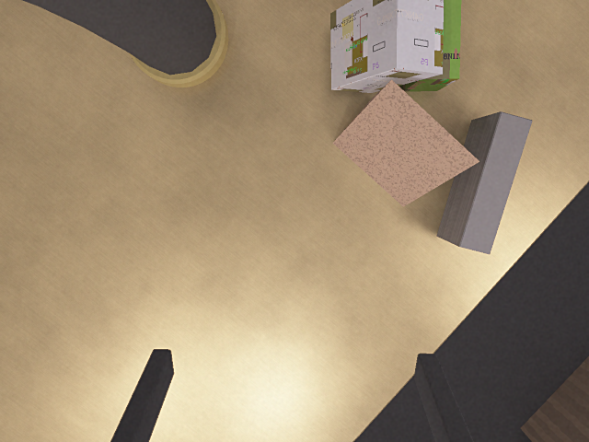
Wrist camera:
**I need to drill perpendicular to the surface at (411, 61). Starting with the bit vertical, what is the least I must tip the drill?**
29 deg

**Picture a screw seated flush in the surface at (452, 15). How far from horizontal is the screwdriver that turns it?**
90 deg

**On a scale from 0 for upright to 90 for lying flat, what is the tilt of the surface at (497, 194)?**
90 deg

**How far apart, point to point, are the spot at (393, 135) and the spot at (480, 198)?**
9cm

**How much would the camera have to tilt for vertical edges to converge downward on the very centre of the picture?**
7 deg

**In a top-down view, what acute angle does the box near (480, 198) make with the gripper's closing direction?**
76 deg

